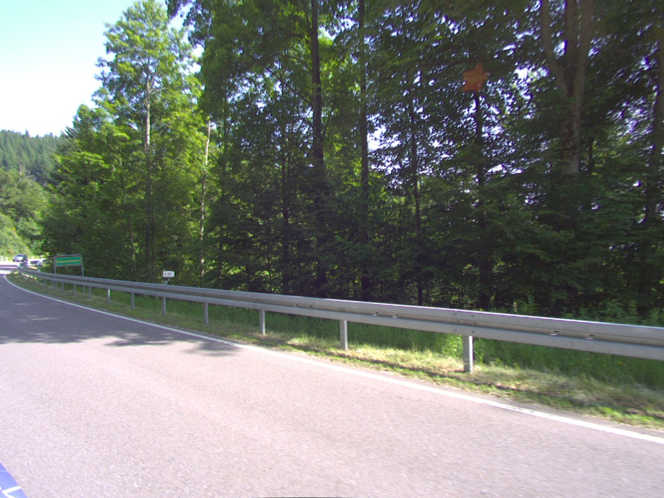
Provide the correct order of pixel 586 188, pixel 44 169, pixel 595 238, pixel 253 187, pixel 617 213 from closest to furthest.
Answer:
pixel 617 213 → pixel 586 188 → pixel 595 238 → pixel 253 187 → pixel 44 169

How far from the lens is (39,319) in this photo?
9.69 metres

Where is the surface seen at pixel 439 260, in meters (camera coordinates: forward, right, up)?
(10.55, 2.66, -0.28)

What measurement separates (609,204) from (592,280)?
74.6 inches

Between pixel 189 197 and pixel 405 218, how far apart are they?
21.8 metres

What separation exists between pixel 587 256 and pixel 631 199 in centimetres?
169

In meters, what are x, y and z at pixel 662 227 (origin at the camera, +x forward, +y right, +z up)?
(9.11, 6.87, 0.45)

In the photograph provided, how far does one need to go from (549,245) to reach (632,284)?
3091mm

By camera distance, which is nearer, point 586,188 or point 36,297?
point 586,188

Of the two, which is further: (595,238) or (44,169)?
(44,169)

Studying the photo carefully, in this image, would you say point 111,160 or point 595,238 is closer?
point 595,238

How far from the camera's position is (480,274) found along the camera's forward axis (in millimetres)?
10287

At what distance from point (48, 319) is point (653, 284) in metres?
14.5

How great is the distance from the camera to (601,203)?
9.68 meters

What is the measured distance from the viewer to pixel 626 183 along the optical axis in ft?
27.8

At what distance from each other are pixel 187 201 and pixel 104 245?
461 inches

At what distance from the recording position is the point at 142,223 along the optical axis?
30.1m

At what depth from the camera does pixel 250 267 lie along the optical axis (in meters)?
14.4

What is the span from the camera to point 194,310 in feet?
43.4

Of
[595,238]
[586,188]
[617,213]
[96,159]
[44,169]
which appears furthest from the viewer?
[44,169]

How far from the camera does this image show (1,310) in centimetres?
1153

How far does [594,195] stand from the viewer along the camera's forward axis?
28.8 feet

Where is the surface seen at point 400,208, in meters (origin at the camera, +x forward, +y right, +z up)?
(11.50, 1.86, 1.06)
